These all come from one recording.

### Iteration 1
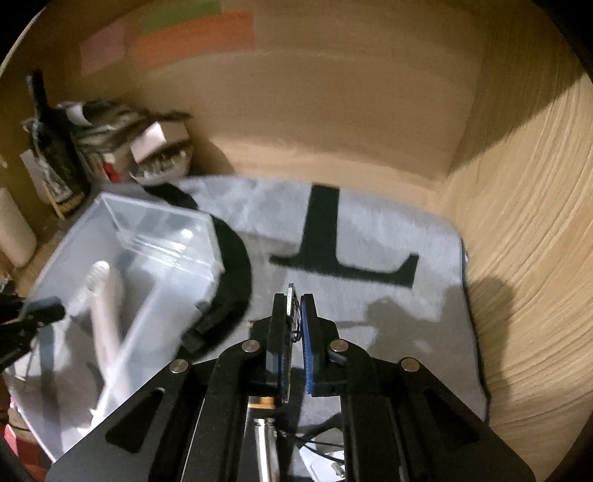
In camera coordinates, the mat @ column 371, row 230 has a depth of 28 cm.
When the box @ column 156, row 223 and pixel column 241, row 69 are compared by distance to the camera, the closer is the box @ column 156, row 223.

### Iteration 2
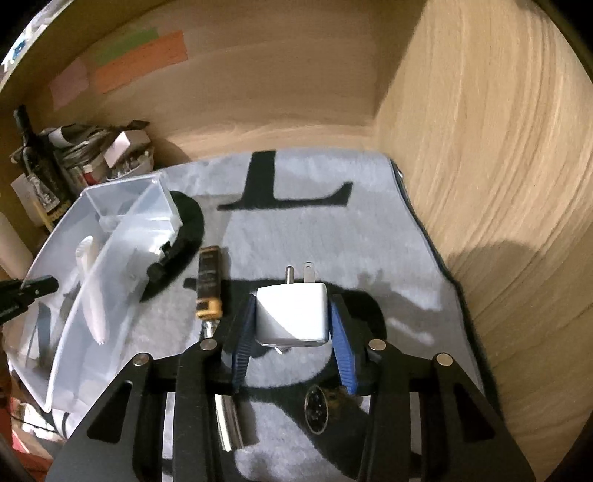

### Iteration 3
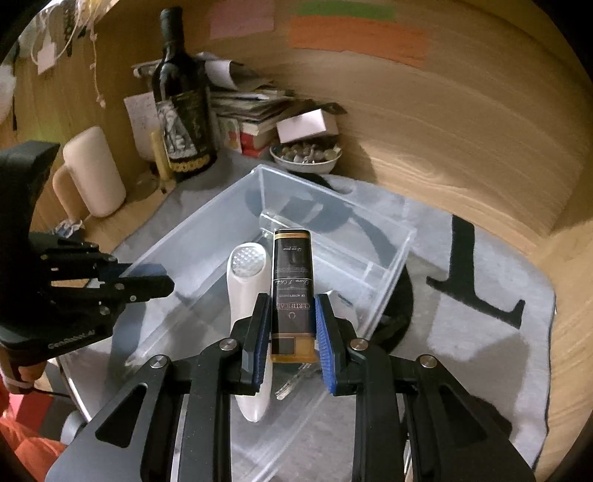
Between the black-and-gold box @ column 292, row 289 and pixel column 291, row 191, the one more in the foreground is the black-and-gold box @ column 292, row 289.
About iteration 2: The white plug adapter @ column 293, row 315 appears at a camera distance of 11 cm.
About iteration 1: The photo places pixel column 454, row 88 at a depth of 20 cm.
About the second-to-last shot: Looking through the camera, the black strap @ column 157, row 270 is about 20 cm away.
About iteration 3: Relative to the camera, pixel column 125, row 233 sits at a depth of 28 cm.
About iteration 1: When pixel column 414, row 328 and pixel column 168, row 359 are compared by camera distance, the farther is pixel column 414, row 328.
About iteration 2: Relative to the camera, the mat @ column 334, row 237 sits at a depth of 24 cm.
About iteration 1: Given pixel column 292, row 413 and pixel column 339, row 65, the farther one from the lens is pixel column 339, row 65.
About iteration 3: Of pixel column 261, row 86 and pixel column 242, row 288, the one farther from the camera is pixel column 261, row 86.
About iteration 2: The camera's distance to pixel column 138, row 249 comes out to 20 cm.
